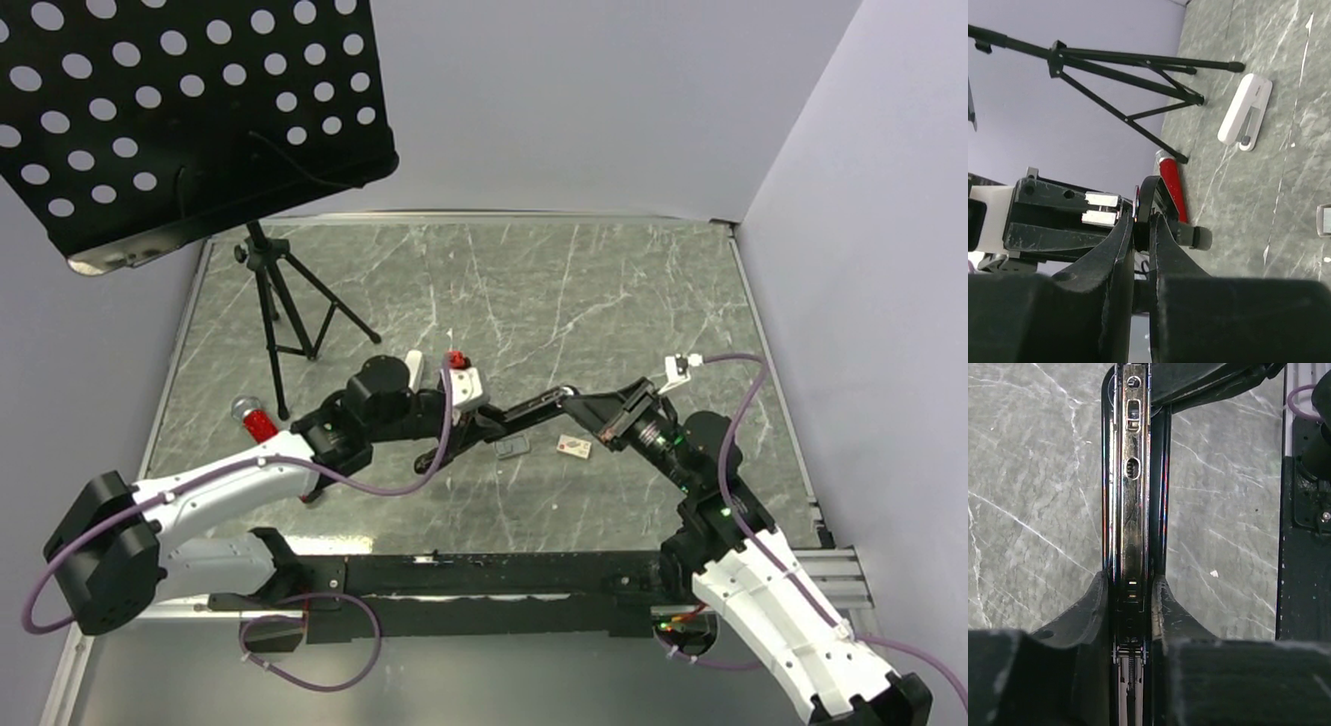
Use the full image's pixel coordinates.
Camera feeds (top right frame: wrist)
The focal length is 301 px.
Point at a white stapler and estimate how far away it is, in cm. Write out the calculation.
Location: (1245, 109)
Edge pixels: (1235, 142), (1259, 76)
Apparent size = √((1259 − 1235)² + (142 − 76)²) = 70 px
Physical size ≈ 9.8 cm
Depth = focal length × physical size ÷ apparent size = 301 × 9.8 ÷ 70 = 42.1 cm
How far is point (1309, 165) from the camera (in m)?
0.338
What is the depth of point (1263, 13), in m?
0.484
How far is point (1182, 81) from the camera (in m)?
0.773
